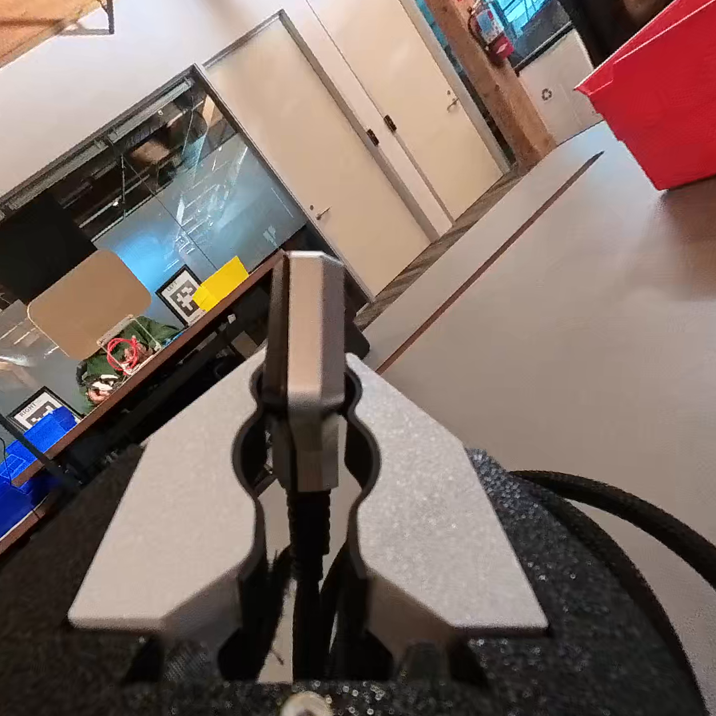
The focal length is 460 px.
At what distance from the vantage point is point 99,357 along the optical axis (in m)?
1.686

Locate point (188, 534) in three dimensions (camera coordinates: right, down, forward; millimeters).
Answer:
(-28, 29, 70)

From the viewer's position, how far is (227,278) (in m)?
1.949

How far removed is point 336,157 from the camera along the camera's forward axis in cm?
441.8

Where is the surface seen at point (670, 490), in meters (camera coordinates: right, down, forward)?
(0.109, 0.049, 0.176)

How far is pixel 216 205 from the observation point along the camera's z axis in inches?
153.79

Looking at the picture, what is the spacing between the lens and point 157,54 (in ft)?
12.121

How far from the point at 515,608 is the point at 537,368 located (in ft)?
0.815

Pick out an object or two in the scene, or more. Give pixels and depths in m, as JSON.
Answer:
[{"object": "silver plug", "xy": [308, 359], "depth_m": 0.100}, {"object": "grey table", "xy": [585, 317], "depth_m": 0.315}]

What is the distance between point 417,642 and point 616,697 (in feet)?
0.078

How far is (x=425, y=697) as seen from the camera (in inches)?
1.95

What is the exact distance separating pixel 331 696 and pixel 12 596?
4.7 centimetres

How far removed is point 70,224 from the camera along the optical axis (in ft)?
4.411

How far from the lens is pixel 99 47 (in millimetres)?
3490

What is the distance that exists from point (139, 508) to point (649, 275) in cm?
32.6
